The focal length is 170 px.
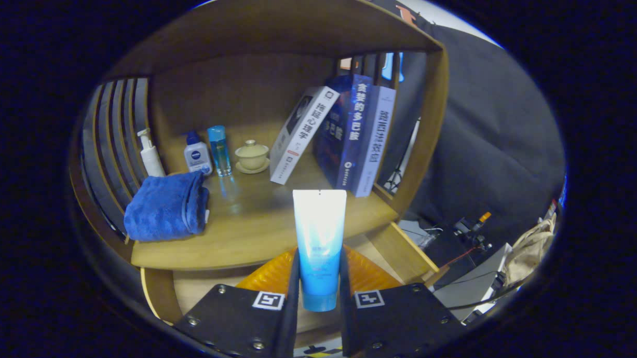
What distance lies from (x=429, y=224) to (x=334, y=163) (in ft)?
3.688

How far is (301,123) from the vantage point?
0.312 metres

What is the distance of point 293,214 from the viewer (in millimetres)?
298

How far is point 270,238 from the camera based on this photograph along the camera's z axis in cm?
24.4

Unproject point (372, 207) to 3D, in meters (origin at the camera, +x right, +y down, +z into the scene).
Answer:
(0.109, 0.066, 0.327)

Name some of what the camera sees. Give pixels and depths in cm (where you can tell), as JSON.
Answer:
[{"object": "white pump bottle", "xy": [150, 153]}, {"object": "pulled-out drawer", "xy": [395, 245], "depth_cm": 29.7}, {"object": "folded blue towel", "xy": [165, 205]}, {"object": "wooden countertop", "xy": [255, 225], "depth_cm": 26.4}, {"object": "saucer", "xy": [252, 169], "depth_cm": 39.6}, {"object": "white-and-blue tube", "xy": [319, 236], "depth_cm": 11.7}]

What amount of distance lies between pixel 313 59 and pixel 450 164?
98.0cm

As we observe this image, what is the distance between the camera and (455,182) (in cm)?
80.8

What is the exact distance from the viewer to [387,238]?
1.049 ft

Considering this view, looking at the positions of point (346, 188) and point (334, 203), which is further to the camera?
point (346, 188)

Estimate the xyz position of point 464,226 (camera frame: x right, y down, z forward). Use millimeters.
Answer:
(969, 349, 773)

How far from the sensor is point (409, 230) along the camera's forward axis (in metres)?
1.032

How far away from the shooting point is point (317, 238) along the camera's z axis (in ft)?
0.384

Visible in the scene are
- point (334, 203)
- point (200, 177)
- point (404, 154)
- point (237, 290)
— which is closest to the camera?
point (237, 290)

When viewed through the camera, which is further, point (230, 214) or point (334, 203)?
point (230, 214)

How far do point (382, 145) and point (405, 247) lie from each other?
9.03 inches

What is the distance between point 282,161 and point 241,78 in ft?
0.963

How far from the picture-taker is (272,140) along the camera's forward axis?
18.97 inches
